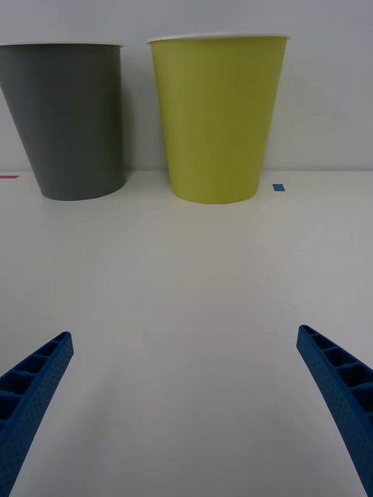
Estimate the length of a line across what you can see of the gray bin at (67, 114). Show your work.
Actual span ~ 23.0 cm
Opposite edges: (59, 44), (64, 200)
Span in pixels = sqrt((64 - 59)**2 + (200 - 44)**2) = 156 px
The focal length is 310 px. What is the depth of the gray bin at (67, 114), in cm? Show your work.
Depth = focal length * actual span / span in pixels = 310 * 23.0 / 156 = 45.7 cm
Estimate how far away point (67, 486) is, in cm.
16.9
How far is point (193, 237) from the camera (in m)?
0.407
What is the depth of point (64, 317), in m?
0.282
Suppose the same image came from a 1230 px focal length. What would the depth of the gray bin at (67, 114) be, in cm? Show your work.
Depth = focal length * actual span / span in pixels = 1230 * 23.0 / 156 = 181.3 cm
